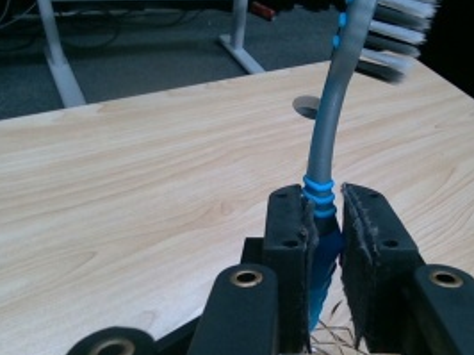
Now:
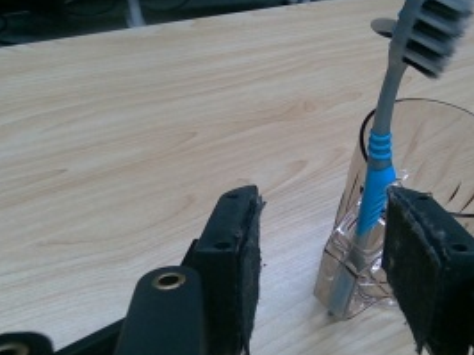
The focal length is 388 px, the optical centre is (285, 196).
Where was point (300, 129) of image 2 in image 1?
[215, 238]
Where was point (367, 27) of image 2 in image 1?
[289, 107]
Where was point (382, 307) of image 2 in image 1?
out of view
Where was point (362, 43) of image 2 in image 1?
[284, 127]
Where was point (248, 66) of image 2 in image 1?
[161, 161]
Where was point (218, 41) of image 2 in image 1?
[128, 130]
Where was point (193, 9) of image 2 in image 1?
[121, 48]
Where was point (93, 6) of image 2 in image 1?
[8, 41]
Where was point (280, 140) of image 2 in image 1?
[193, 254]
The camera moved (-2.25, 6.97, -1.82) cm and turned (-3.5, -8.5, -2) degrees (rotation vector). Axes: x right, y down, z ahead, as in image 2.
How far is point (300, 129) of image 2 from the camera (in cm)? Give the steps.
Same point in image 1: (215, 238)
Lens distortion: small
With the camera's turn undone = (215, 238) rotated by (3.5, 8.5, 2) degrees = (273, 212)
Parallax in y = 212 - 129 = 83 px
Pixels from centre = 212 - 196 = 16 px
Depth = (focal length * move down - pixels from centre * move ahead) / parallax = (388 * 6.97 - 16 * (-1.82)) / 83 = (2704.36 - (-29.12)) / 83 = 2733.48 / 83 = 32.9 cm
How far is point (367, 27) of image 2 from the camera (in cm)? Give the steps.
Same point in image 1: (289, 107)
Lens distortion: small
With the camera's turn undone = (289, 107) rotated by (3.5, 8.5, 2) degrees = (351, 81)
Parallax in y = 81 - 27 = 54 px
Pixels from centre = 81 - 196 = -115 px
Depth = (focal length * move down - pixels from centre * move ahead) / parallax = (388 * 6.97 - (-115) * (-1.82)) / 54 = (2704.36 - 209.3) / 54 = 2495.06 / 54 = 46.2 cm
